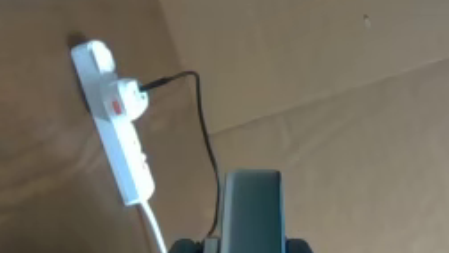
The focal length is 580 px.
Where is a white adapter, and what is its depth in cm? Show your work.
Location: (118, 100)
Opposite edges: (95, 41), (151, 193)
Apparent size = √((151 − 95)² + (193 − 41)²) = 162 px
Real size ≈ 20.5 cm
Distance = focal length × real size ÷ apparent size = 580 × 20.5 ÷ 162 = 73.4 cm
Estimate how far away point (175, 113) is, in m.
1.018
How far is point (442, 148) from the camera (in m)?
1.038
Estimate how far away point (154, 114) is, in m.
0.915
